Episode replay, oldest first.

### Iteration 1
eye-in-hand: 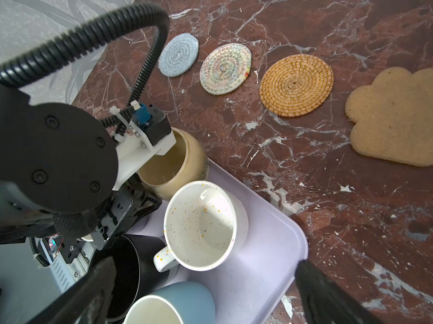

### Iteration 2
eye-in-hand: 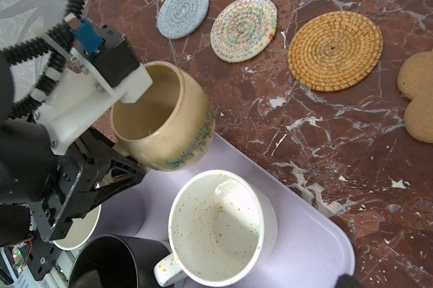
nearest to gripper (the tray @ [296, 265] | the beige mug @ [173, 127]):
The beige mug
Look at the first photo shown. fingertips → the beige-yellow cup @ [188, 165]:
6.1 in
